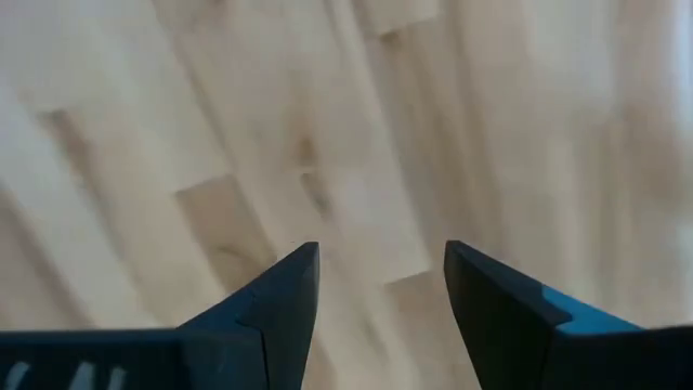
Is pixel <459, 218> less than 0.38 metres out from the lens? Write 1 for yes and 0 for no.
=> 1
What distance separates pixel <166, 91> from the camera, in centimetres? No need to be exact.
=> 20 centimetres
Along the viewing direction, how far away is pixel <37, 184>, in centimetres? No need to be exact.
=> 21 centimetres
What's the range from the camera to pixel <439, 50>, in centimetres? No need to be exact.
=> 20 centimetres
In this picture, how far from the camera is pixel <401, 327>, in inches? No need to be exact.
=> 11 inches
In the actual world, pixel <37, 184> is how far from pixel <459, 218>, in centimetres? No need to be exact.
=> 27 centimetres
